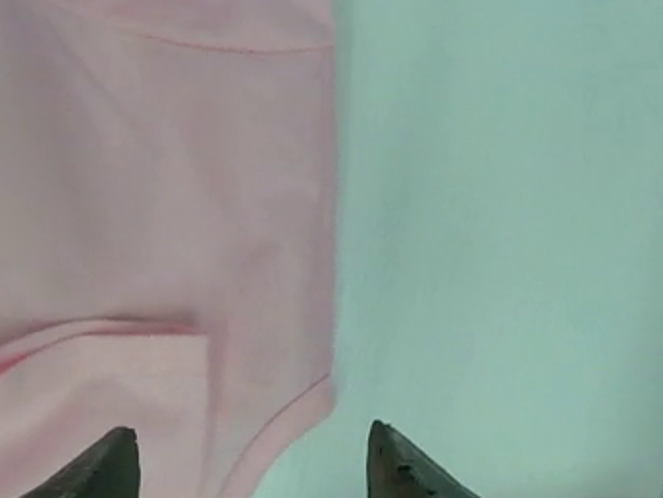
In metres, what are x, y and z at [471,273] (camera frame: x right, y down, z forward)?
(0.059, 0.011, 0.329)

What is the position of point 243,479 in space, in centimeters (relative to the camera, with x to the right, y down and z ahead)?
(-3.6, 9.5, 30.1)

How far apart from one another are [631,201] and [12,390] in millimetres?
277

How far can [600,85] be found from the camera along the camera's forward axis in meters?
0.34

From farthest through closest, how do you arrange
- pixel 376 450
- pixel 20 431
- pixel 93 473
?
pixel 20 431 → pixel 376 450 → pixel 93 473

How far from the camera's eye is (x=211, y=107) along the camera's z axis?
0.28 metres

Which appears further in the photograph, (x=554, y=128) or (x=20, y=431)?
(x=554, y=128)

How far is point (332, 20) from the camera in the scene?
0.29 metres

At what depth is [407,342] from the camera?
0.32 meters

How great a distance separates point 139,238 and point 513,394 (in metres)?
0.18

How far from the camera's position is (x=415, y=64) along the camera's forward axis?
30.8 cm

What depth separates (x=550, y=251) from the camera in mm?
342

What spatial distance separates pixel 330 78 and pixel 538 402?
0.17 m

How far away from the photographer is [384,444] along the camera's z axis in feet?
0.42

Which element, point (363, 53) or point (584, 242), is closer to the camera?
point (363, 53)

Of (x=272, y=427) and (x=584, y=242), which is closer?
(x=272, y=427)

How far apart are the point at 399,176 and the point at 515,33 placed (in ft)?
0.25

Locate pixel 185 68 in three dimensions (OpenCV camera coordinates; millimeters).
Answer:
(-52, -64, 276)

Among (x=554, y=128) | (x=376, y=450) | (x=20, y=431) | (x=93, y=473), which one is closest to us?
(x=93, y=473)

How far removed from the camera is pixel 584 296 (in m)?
0.35

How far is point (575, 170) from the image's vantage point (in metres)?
0.34

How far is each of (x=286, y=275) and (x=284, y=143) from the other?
5.0cm

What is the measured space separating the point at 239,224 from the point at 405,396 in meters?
0.10
